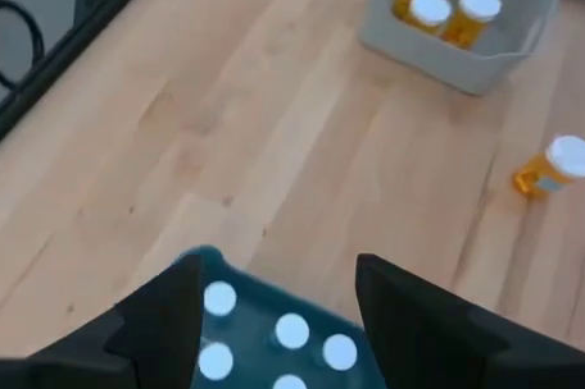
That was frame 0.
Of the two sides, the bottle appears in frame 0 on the right.
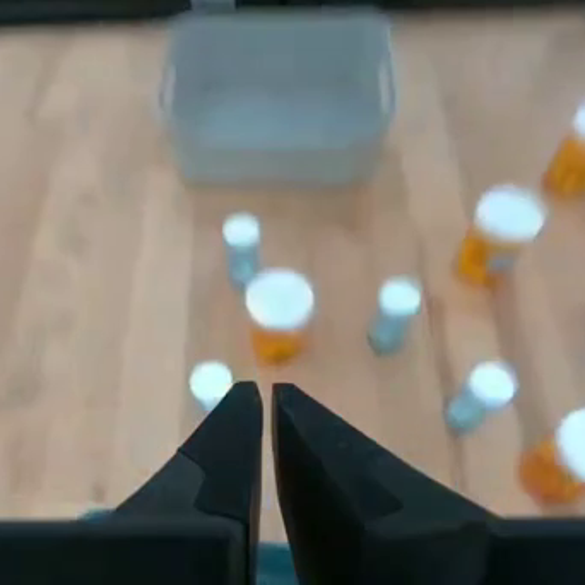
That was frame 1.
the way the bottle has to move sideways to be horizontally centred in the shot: left.
